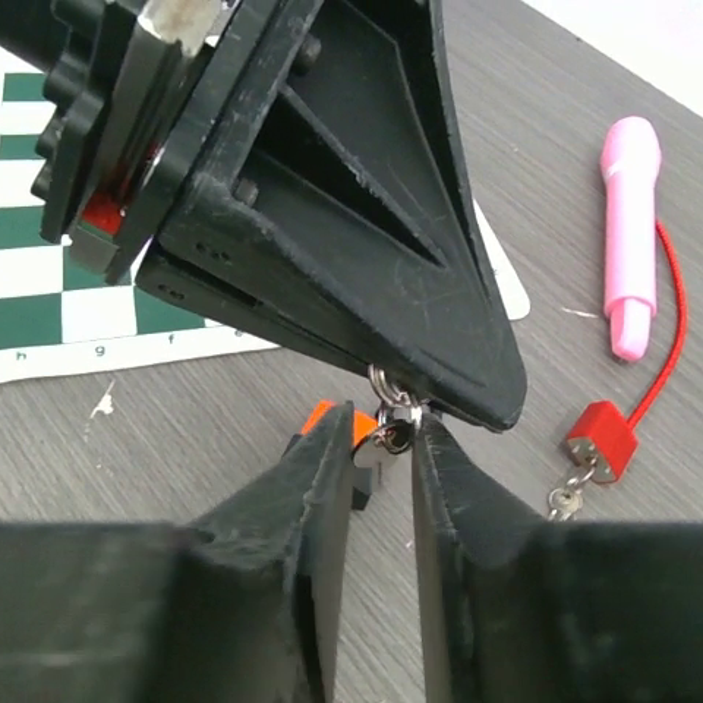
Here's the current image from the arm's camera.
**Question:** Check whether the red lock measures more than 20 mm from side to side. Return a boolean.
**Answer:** True

